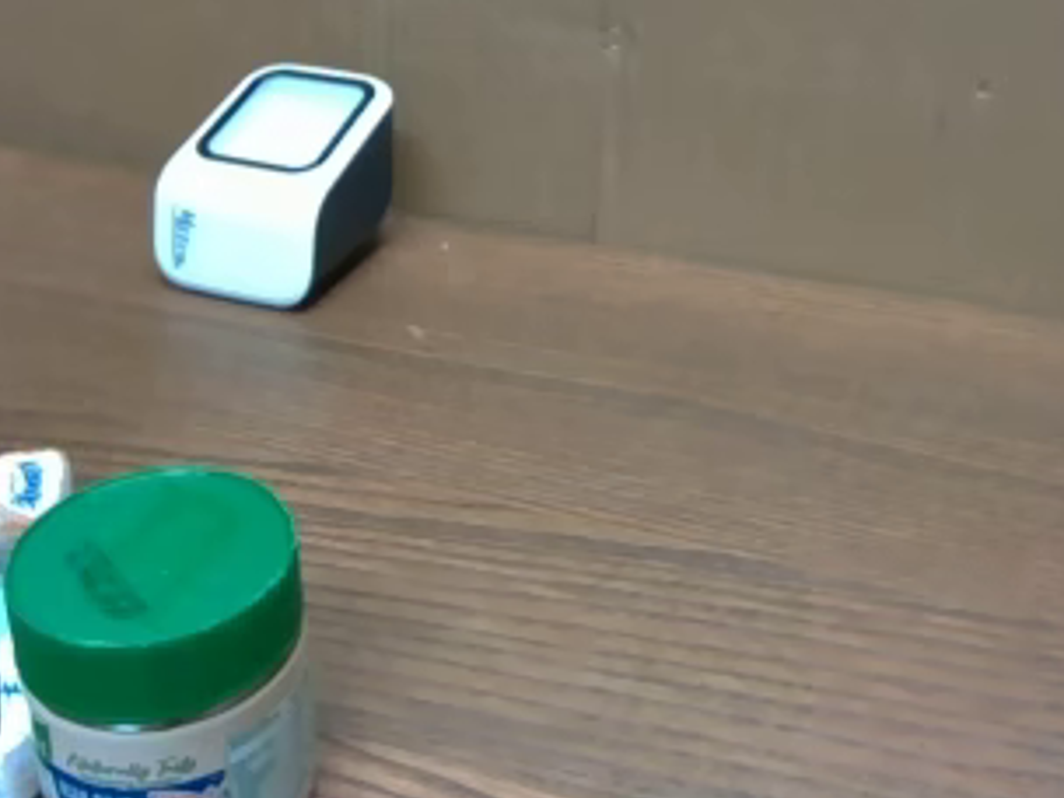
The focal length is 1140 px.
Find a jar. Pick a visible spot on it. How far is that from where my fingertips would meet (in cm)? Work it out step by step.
Where the fingertips would meet: pixel (575, 695), depth ≈ 9.5 cm
Jar: pixel (155, 565), depth ≈ 26.0 cm
Ahead = object depth - fingertip depth = 26.0 - 9.5 = 16.5 cm
Right of the fingertips ≈ -9.7 cm
Down from the fingertips ≈ 3.1 cm
Distance = √(ahead² + right² + down²) = √(16.5² + (-9.7)² + 3.1²) = 19.4 cm
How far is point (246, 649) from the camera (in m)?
0.249
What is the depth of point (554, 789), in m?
0.309
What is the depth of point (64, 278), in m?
0.578
